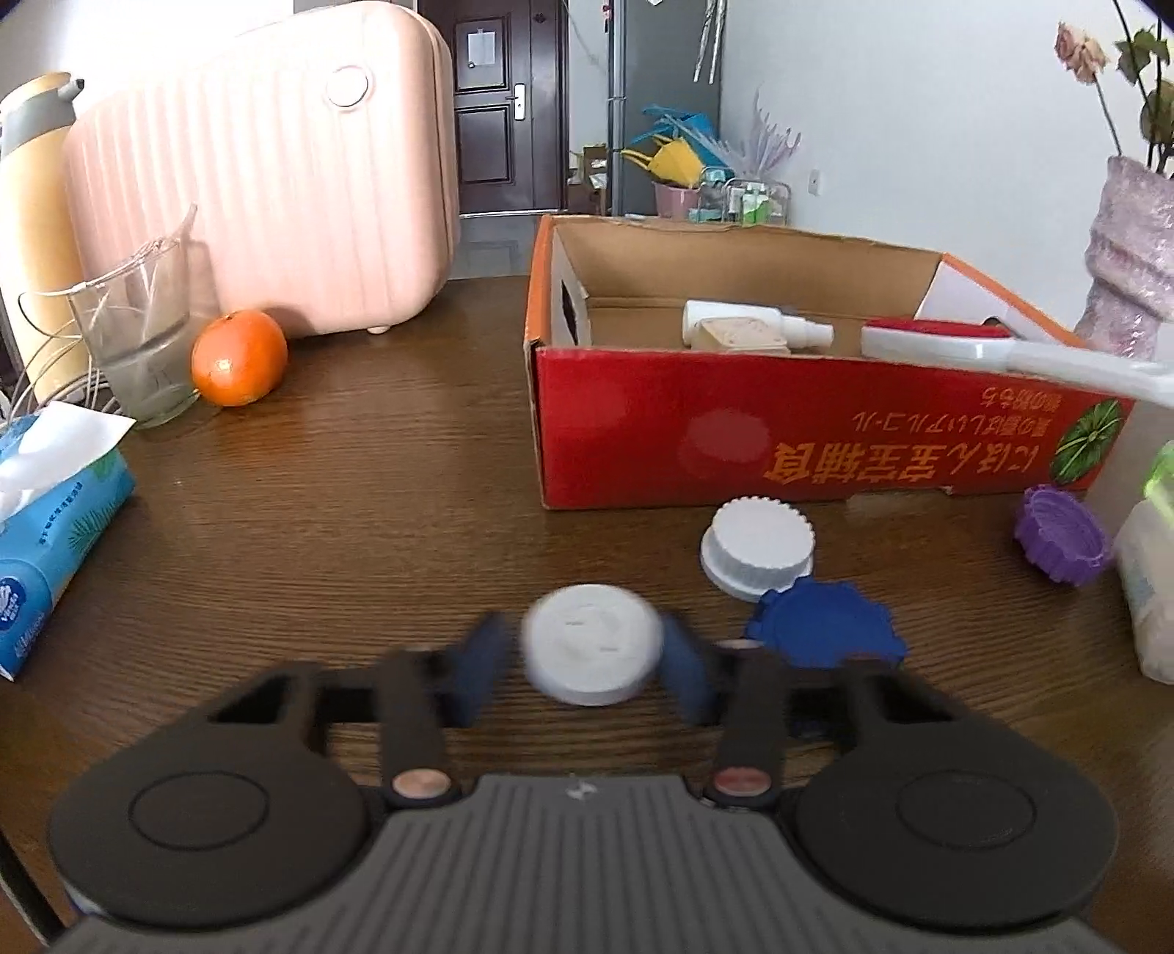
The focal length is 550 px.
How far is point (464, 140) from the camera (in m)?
3.687
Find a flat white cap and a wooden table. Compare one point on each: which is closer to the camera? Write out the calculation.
Flat white cap: at (592, 642), depth ≈ 14.4 cm
Wooden table: at (352, 514), depth ≈ 21.5 cm
Compare the depths: 14.4 < 21.5
Closer: flat white cap
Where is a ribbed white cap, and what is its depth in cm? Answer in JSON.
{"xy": [756, 543], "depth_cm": 18.0}
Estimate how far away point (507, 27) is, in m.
3.075
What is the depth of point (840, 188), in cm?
131.6
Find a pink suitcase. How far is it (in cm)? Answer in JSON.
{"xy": [264, 168], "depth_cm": 25.5}
